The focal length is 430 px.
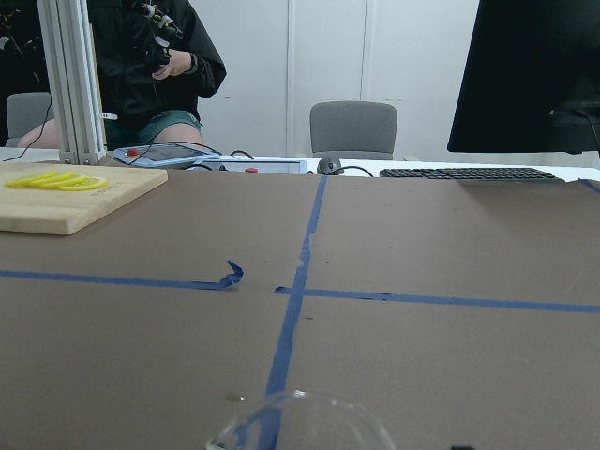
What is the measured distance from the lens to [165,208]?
52.3cm

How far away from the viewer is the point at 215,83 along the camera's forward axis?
1.78 metres

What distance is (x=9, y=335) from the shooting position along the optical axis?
0.27m

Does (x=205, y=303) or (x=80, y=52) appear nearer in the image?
(x=205, y=303)

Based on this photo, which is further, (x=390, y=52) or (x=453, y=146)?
(x=390, y=52)

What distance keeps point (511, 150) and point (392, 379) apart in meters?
0.65

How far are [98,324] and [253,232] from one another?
0.20 metres

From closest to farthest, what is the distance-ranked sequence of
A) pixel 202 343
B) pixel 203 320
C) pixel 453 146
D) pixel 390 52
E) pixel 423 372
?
pixel 423 372
pixel 202 343
pixel 203 320
pixel 453 146
pixel 390 52

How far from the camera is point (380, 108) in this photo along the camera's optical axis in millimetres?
2145

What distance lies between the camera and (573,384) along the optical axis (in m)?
0.24

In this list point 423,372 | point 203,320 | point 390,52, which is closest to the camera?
point 423,372

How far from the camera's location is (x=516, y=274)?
0.37 meters

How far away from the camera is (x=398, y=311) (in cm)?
31.2

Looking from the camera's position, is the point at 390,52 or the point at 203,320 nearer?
the point at 203,320

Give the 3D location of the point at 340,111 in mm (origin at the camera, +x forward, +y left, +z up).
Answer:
(2152, -197, 558)

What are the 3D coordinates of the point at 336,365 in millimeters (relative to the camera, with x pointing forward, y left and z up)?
(253, -20, -83)

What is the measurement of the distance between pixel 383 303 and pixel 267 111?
2.36 meters

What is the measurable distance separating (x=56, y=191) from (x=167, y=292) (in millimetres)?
283

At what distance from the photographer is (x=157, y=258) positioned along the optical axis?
1.275 ft

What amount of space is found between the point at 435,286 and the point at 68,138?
62.1cm

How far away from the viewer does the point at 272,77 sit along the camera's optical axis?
8.179 feet

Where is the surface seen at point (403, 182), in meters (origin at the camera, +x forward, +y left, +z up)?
(0.676, -0.160, 0.064)

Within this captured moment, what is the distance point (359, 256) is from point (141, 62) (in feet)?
4.76
